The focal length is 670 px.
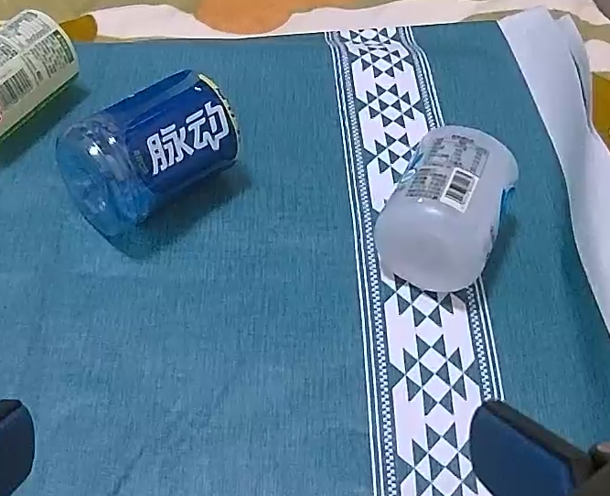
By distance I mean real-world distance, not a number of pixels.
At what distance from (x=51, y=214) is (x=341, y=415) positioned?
203 millimetres

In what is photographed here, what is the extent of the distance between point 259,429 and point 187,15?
642 mm

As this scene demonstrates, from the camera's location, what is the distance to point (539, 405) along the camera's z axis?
32.7 centimetres

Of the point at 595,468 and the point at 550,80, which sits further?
the point at 550,80

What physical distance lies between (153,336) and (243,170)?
0.122m

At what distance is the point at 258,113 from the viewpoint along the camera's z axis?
0.442 meters

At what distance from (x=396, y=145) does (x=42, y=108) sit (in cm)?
23.7

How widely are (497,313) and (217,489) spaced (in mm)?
174

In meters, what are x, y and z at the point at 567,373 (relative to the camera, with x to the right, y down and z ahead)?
(0.140, 0.066, 0.339)

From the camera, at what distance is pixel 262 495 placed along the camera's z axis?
0.294 metres

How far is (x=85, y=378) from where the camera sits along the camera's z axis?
12.69 inches

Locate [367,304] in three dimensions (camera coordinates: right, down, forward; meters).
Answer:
(0.033, 0.030, 0.360)

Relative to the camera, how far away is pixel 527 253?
38.4 centimetres

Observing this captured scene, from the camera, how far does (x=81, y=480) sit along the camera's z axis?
291mm

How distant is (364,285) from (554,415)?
0.403ft

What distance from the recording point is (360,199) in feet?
1.320

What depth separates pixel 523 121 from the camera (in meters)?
0.454

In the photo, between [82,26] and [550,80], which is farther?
[82,26]

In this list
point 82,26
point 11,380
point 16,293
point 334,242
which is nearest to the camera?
point 11,380

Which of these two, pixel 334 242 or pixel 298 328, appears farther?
pixel 334 242

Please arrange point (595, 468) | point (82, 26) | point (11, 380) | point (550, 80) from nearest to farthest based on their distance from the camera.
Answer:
point (595, 468), point (11, 380), point (550, 80), point (82, 26)

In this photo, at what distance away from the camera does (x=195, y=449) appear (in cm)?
30.6

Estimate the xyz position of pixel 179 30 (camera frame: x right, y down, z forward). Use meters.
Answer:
(-0.150, -0.265, 0.793)
